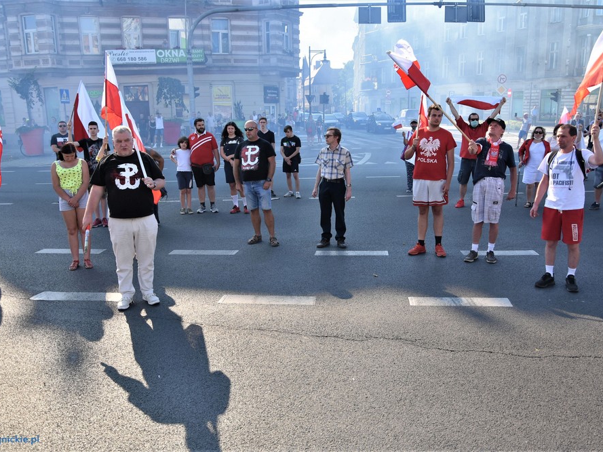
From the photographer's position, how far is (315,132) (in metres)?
38.8

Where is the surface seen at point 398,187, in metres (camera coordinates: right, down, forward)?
(2.27, -0.91, 13.02)

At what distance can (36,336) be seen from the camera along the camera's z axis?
15.5ft

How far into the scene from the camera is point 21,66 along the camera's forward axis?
35.5 metres

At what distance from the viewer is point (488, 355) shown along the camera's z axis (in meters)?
4.16

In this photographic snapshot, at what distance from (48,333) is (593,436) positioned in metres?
4.15

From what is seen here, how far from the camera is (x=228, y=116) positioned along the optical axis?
1452 inches

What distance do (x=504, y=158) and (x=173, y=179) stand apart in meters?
10.8

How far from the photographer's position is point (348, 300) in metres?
5.41

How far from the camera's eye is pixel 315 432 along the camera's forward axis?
3241mm

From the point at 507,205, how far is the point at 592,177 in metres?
5.04

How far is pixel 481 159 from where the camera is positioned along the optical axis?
664 cm

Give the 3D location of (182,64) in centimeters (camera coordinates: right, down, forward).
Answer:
(-737, -1003, 3471)

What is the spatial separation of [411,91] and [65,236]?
67624mm

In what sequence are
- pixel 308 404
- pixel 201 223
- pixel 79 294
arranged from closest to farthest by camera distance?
pixel 308 404 < pixel 79 294 < pixel 201 223

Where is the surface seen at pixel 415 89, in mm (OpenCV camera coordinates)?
(15384, -18401, 75014)

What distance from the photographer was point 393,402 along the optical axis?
3534 mm

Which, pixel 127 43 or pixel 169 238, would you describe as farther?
pixel 127 43

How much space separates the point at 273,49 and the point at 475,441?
3778cm

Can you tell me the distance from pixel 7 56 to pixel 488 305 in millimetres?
39127

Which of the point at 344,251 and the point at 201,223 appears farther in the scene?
the point at 201,223

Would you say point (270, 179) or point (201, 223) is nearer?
point (270, 179)

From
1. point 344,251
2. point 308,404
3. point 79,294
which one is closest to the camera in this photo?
point 308,404
